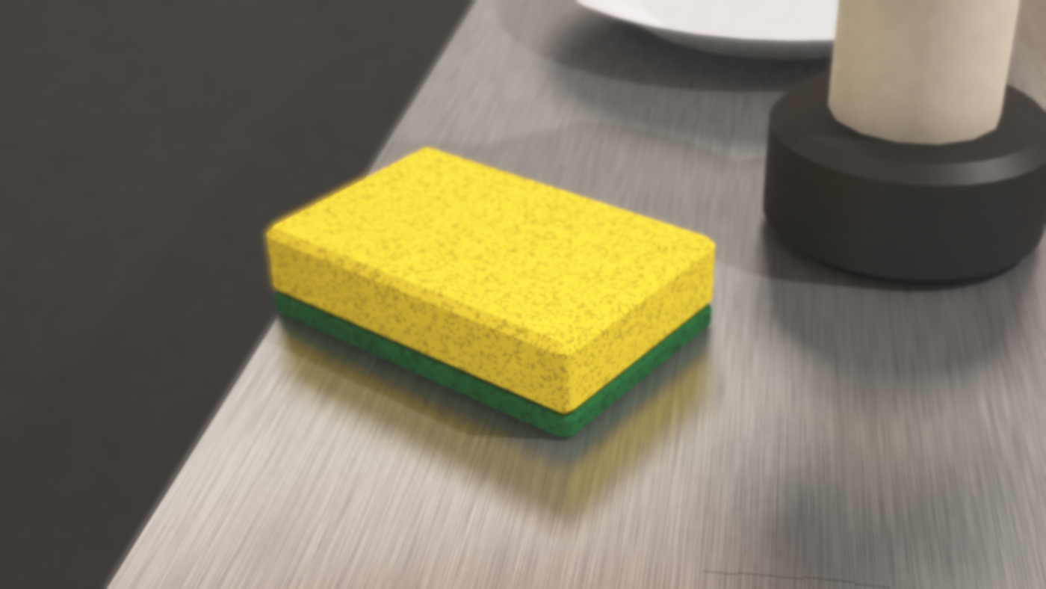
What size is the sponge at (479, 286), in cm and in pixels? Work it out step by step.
Physical size ~ 10.5 cm
Opposite edges: (278, 222), (677, 350)
Size in pixels = sqrt((677 - 278)**2 + (350 - 222)**2) = 419 px
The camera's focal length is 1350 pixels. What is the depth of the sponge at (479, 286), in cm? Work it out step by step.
Distance = focal length * physical size / size in pixels = 1350 * 10.5 / 419 = 33.8 cm
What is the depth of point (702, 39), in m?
0.49
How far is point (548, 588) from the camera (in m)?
0.26
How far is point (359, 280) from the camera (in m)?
0.32
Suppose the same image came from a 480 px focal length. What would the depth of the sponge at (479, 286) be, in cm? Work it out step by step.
Distance = focal length * physical size / size in pixels = 480 * 10.5 / 419 = 12.0 cm
